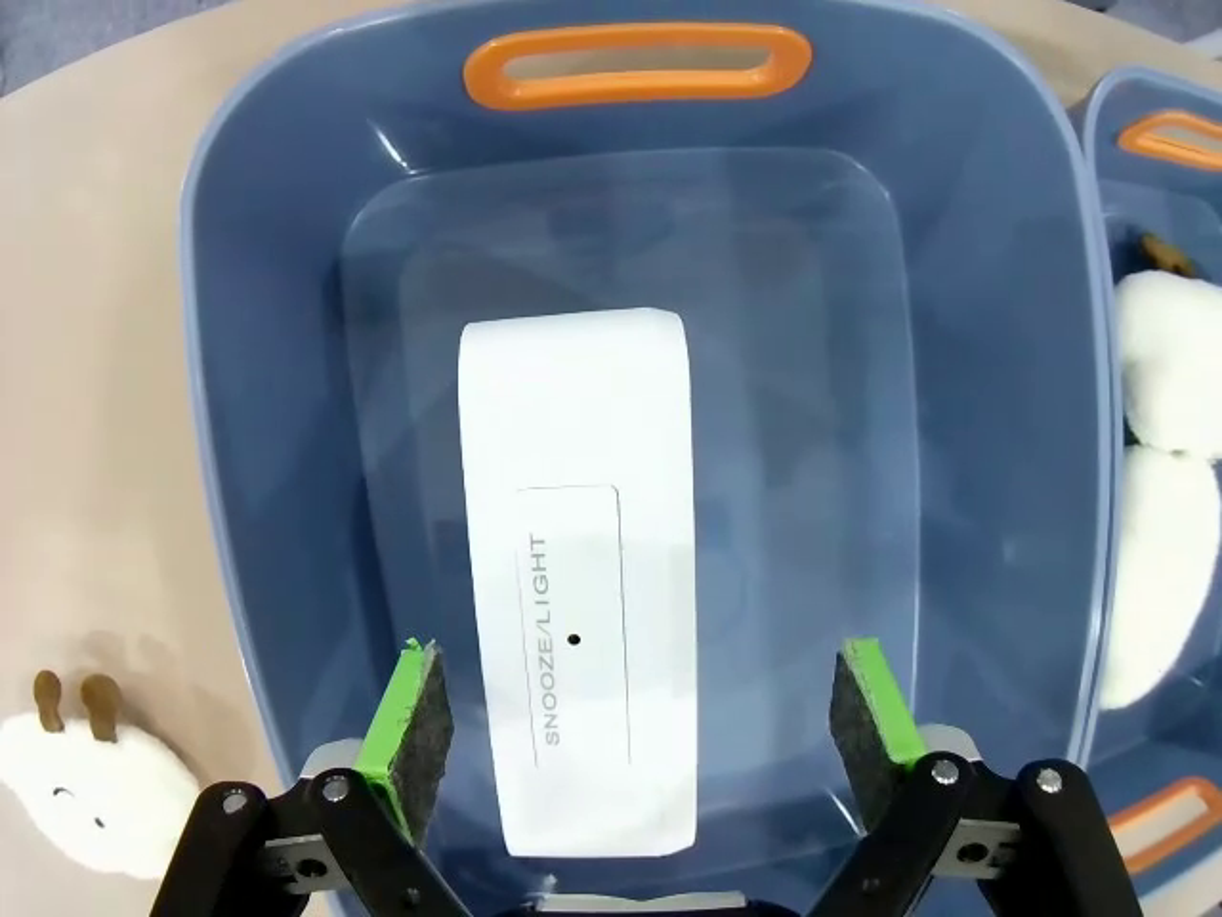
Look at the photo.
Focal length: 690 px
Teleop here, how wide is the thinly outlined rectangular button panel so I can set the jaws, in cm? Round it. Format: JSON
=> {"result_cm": 2}
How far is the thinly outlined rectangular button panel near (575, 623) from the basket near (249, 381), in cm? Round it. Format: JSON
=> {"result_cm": 9}
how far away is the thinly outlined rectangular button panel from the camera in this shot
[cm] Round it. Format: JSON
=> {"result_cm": 14}
